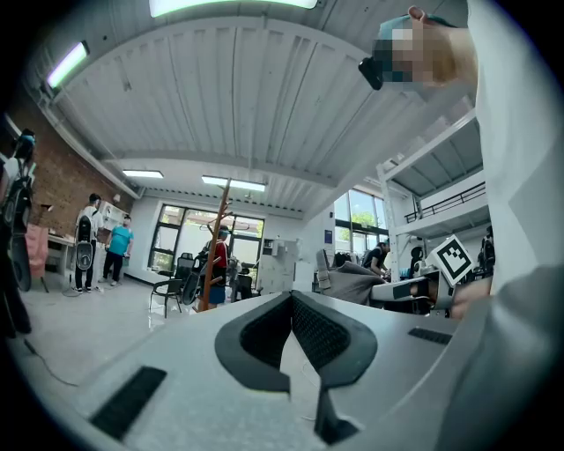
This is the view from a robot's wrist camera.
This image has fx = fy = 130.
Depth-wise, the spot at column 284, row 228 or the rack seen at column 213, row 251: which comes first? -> The rack seen at column 213, row 251 is in front.
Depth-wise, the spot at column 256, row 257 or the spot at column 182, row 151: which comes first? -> The spot at column 182, row 151 is in front.
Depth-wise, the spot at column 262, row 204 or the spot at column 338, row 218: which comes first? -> The spot at column 262, row 204 is in front.
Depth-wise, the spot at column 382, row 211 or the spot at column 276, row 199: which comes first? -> The spot at column 276, row 199 is in front.
